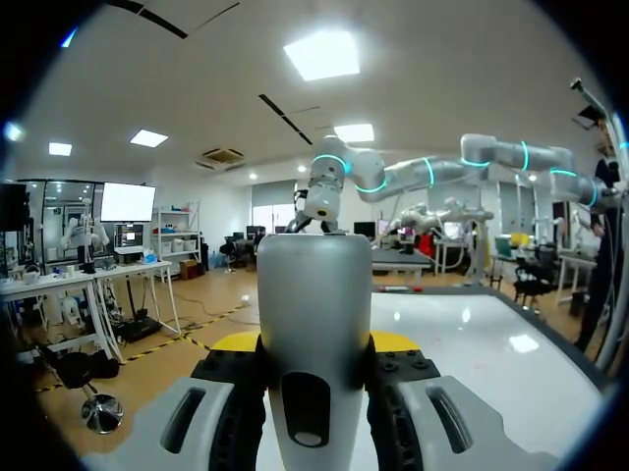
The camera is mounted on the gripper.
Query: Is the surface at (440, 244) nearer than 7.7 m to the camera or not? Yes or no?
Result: yes
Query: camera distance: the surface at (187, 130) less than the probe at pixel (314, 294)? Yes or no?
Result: no
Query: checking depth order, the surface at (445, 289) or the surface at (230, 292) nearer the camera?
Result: surface at (445, 289)
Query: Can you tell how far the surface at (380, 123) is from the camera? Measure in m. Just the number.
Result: 2.70
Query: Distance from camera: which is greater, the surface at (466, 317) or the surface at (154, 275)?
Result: surface at (154, 275)
